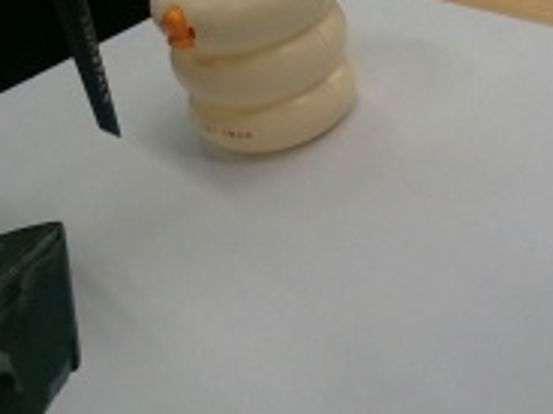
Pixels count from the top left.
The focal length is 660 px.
### how far away is the spot at (317, 4) from the camera in this shot
[centimeters]
33.6

### Can you tell how far the cream ringed pot at (256, 40) is from the camera? [centimeters]
32.9

### Find how much deeper the spot at (452, 163) is than the spot at (524, 259) in this image. [centimeters]
6.0

### is the spot at (127, 403) further away than 14 centimeters from cam
yes

### How far is the spot at (551, 151) from where the picture was taken? [centimeters]
32.6

### From this vantage point, how far off is the spot at (404, 187)? [centimeters]
33.1

### What's the depth to the spot at (524, 355)? [centimeters]
24.0

